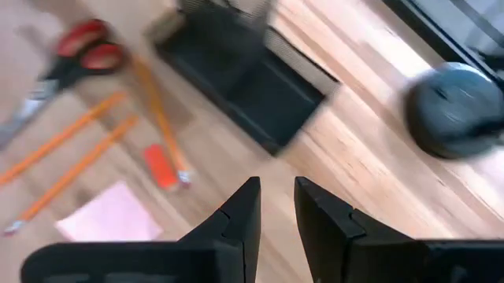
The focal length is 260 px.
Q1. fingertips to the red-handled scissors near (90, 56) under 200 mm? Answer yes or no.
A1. No.

